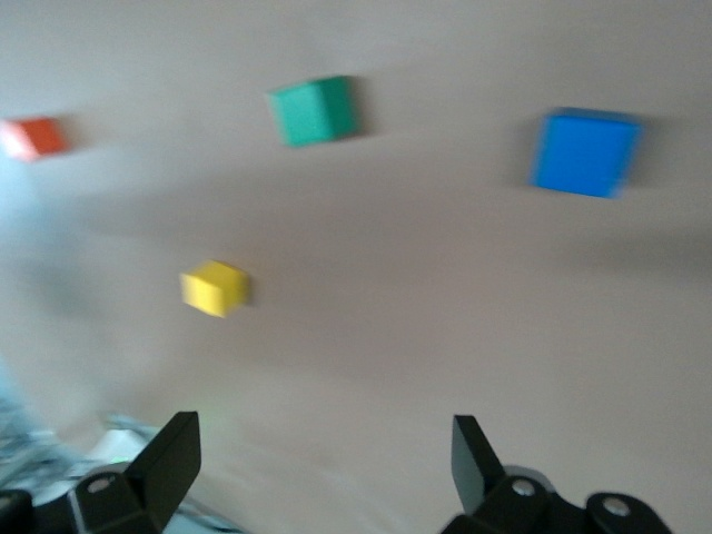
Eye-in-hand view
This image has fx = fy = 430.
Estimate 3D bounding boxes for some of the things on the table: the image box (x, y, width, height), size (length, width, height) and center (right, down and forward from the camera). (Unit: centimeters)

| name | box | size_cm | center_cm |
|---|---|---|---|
| green cube | [268, 76, 89, 71] | [5.3, 4.9, 5.0] | [-3.4, -14.0, 38.5] |

